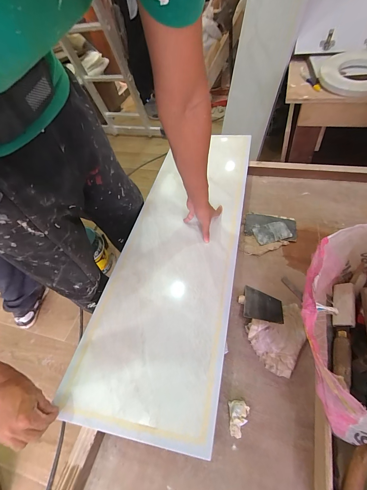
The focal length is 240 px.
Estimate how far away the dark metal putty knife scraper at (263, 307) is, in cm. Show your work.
Opposite edges: (243, 305), (282, 305)
True size: about 10.1 cm
Apparent size = 282 - 243 = 39 px
Distance = focal length * true size / apparent size = 240 * 10.1 / 39 = 62.2 cm
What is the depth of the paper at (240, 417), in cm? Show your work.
Opposite edges: (237, 399), (238, 438)
True size: about 7.9 cm
Apparent size = sqrt((238 - 237)^2 + (438 - 399)^2) = 39 px
Distance = focal length * true size / apparent size = 240 * 7.9 / 39 = 48.6 cm
